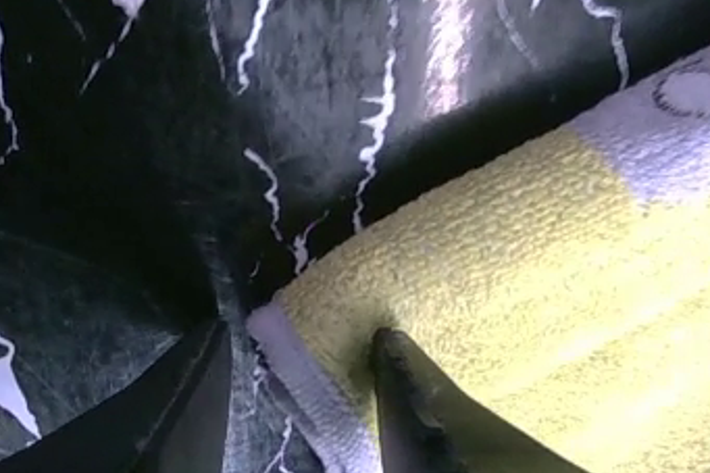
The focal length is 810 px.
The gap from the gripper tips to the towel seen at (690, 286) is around 0.08 m.
